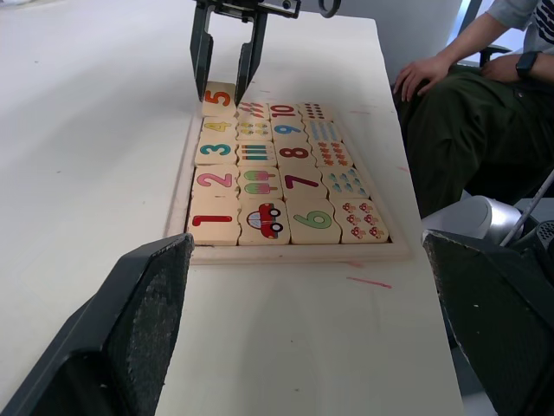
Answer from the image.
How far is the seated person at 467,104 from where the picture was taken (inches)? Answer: About 32.9 in
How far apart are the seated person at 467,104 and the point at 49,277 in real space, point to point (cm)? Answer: About 94.0 cm
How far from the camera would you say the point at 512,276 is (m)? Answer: About 0.069 m
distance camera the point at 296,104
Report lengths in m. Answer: About 0.322 m
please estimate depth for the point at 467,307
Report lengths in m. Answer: About 0.082 m
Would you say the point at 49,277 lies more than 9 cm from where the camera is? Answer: Yes
